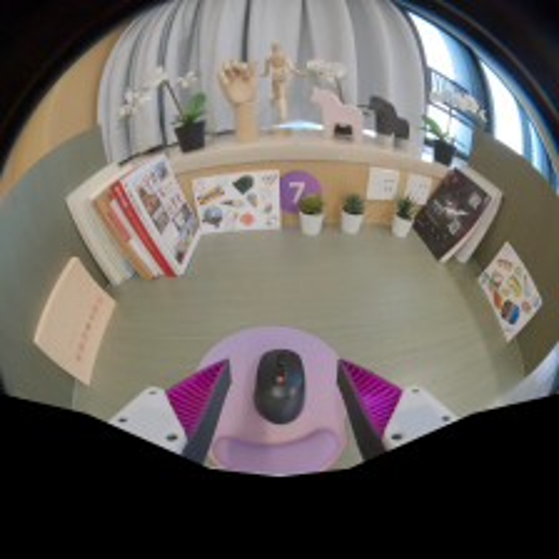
What's the camera's distance to the surface at (315, 395) (cm)? Digits only.
26.9
From this vantage point, how far off is the surface at (365, 290) (cm)? Digits only.
40.2
Pick the farther one: the surface at (370, 310) or the surface at (263, 116).
surface at (263, 116)
Tell me the distance from the camera to the surface at (308, 158). (Unit: cm) Digits only.
44.7
Depth to the surface at (368, 183), please. (Unit: cm) Digits only.
48.4
